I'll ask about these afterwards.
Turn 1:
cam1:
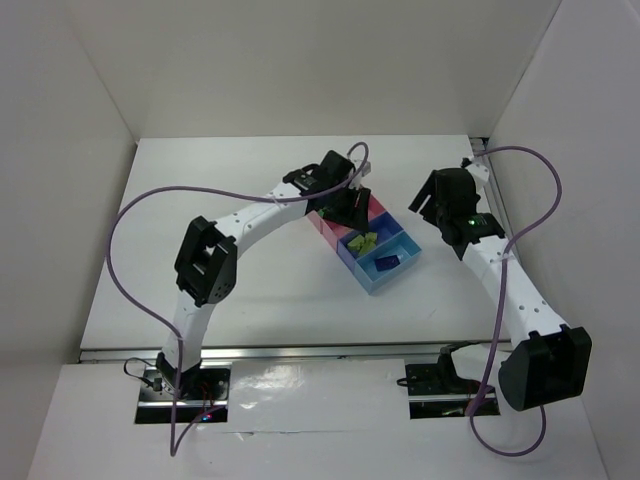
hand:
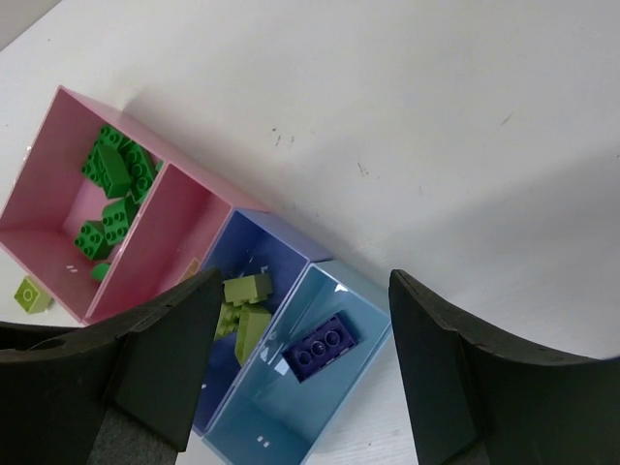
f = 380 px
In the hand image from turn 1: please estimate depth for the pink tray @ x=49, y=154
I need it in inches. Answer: Roughly 15.1 in
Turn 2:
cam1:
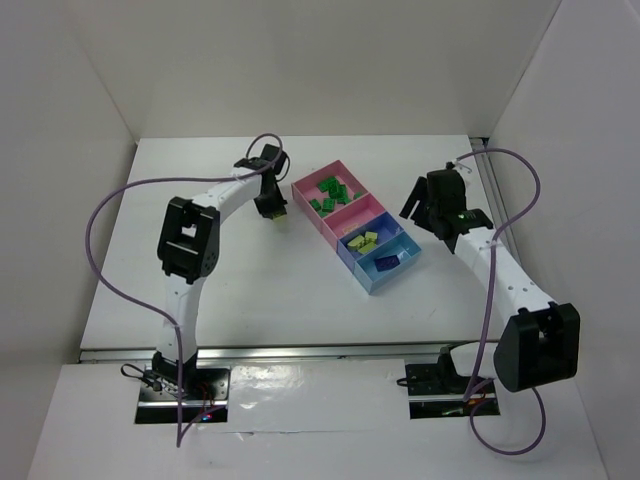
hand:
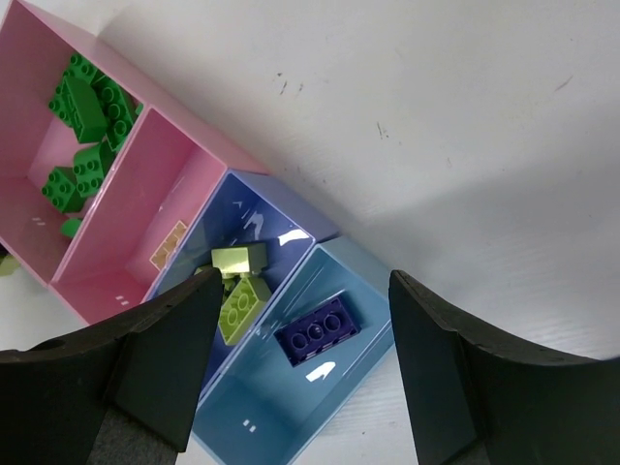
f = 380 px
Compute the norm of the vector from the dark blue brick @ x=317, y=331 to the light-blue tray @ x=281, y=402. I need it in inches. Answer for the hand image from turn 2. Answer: Roughly 3.0 in
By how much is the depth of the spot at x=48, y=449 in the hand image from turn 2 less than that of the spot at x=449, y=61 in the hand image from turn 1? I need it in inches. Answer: 10.0 in
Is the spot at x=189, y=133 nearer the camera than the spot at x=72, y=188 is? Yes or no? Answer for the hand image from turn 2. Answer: Yes
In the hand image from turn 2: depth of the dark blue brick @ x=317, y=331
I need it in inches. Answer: Roughly 11.8 in
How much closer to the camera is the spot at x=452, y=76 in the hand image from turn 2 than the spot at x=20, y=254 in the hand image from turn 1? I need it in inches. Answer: 4.0 in
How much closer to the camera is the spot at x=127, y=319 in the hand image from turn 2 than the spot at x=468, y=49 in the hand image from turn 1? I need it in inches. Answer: 8.6 in
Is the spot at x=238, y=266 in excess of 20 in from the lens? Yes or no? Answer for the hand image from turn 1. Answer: No
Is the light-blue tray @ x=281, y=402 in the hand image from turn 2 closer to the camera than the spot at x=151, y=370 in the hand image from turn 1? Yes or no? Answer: No
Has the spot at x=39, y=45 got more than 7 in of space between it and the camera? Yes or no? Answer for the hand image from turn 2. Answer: Yes
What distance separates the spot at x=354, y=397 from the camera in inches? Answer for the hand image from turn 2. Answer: Roughly 12.0 in
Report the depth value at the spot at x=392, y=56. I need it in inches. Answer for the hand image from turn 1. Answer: Roughly 13.0 in
